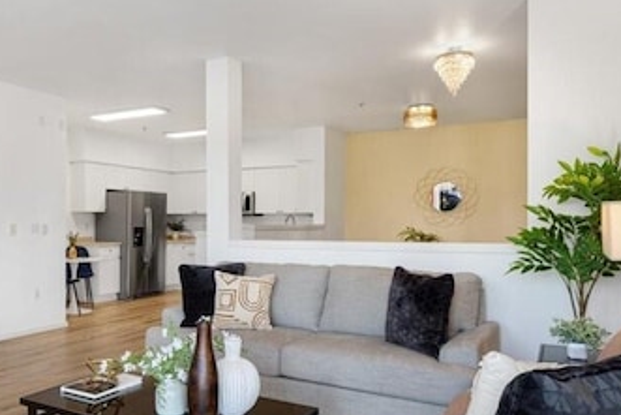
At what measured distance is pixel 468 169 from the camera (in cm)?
798

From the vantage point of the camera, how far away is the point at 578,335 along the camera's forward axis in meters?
2.69

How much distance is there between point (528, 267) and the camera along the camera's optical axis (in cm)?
335

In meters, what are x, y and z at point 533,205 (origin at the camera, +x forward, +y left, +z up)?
(3.62, -1.32, 0.00)

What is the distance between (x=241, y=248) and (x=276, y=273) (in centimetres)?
64

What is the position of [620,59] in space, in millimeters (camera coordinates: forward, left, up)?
(3578, -1762, 854)

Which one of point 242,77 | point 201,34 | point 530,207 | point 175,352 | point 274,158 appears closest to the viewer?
point 175,352

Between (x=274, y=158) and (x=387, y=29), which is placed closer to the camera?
(x=387, y=29)

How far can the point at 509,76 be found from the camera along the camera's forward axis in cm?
562

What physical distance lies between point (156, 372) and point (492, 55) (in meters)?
4.06

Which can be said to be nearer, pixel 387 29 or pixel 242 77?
pixel 387 29

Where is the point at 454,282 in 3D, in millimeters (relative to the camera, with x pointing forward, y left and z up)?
(3524, -851, -466)

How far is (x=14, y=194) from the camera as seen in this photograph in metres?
5.29

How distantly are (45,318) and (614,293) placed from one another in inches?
203

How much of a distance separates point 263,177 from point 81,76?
13.2ft

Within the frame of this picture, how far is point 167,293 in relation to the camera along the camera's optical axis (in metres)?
8.84

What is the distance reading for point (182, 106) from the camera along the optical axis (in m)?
6.31

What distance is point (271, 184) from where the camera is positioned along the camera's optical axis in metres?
8.69

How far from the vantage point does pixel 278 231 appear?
7.59 m

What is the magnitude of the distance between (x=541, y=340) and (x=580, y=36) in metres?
1.88

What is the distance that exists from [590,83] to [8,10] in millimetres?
3703

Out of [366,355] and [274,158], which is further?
[274,158]

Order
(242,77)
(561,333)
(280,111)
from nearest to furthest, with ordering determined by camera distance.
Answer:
(561,333) < (242,77) < (280,111)
